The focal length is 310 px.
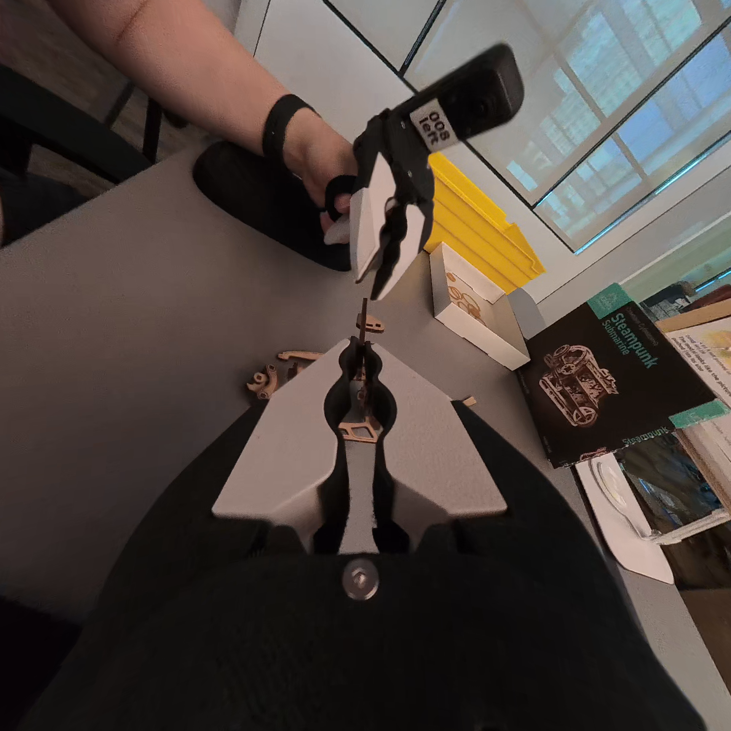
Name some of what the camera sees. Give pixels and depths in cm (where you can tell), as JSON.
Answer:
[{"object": "black box", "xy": [613, 379], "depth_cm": 36.5}, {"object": "white tray", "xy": [474, 316]}]

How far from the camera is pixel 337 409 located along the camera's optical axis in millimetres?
100

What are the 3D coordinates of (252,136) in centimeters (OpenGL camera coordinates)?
(-11.5, 23.2, -31.2)

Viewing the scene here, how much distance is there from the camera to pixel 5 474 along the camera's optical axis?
4.86 inches

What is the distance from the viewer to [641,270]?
265.9 cm

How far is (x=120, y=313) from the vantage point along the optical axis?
0.605 ft

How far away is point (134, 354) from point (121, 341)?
0.42 inches

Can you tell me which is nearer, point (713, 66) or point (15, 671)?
point (15, 671)

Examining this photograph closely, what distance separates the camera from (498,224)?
69.1cm

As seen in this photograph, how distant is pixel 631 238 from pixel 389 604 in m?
3.895

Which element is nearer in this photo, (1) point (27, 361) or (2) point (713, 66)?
(1) point (27, 361)

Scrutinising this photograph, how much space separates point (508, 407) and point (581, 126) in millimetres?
3100

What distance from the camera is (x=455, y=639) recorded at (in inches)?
1.72

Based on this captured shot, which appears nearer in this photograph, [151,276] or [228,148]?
[151,276]

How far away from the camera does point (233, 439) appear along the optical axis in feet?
0.267

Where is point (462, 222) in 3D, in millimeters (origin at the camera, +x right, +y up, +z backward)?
(159, 235, -503)

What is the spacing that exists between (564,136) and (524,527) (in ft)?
11.000

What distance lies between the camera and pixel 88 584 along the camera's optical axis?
0.396ft
